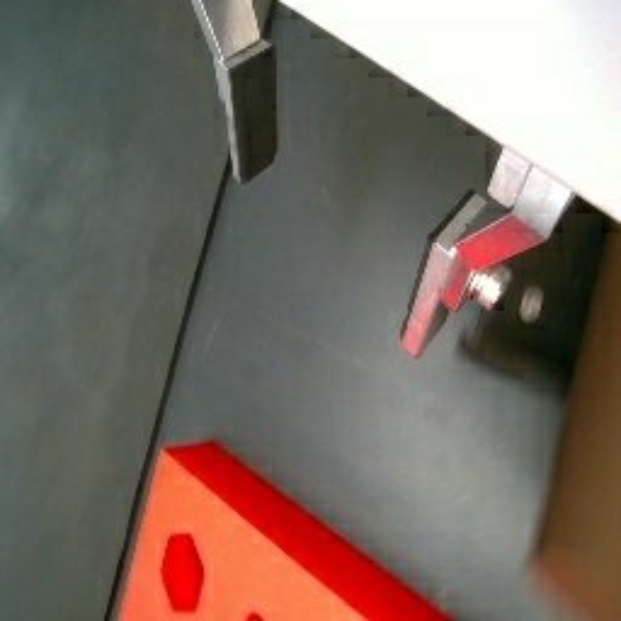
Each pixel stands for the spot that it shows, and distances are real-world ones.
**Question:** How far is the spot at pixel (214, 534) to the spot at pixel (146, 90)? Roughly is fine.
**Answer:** About 0.24 m.

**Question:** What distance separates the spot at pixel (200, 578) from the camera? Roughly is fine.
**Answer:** About 0.26 m.

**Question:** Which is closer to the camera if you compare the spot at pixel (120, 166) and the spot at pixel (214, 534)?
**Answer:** The spot at pixel (214, 534).

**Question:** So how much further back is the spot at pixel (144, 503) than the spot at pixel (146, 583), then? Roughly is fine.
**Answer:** About 0.07 m.

